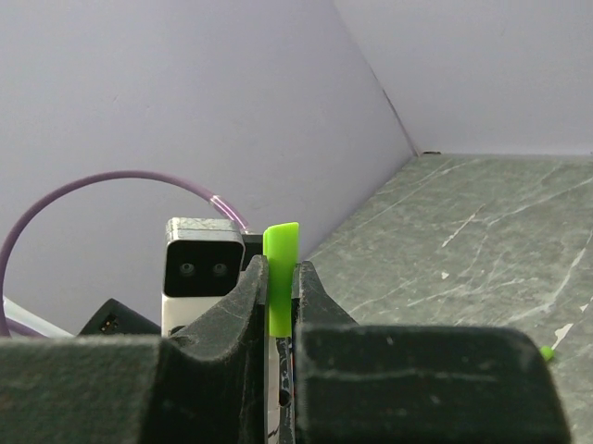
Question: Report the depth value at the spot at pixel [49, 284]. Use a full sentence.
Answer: The z-distance from the camera to the spot at pixel [49, 284] is 664 millimetres.

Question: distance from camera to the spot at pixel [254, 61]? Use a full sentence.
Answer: The estimated depth of the spot at pixel [254, 61] from the camera is 756 millimetres.

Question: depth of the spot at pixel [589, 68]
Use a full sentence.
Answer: Relative to the camera, the spot at pixel [589, 68] sits at a depth of 520 millimetres.

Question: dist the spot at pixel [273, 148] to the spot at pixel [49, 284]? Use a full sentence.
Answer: Between the spot at pixel [273, 148] and the spot at pixel [49, 284], the distance is 459 millimetres.

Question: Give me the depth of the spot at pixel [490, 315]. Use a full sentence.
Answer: From the lens, the spot at pixel [490, 315] is about 477 millimetres away.

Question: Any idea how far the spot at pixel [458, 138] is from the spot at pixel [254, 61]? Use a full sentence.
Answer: Between the spot at pixel [458, 138] and the spot at pixel [254, 61], the distance is 432 millimetres.

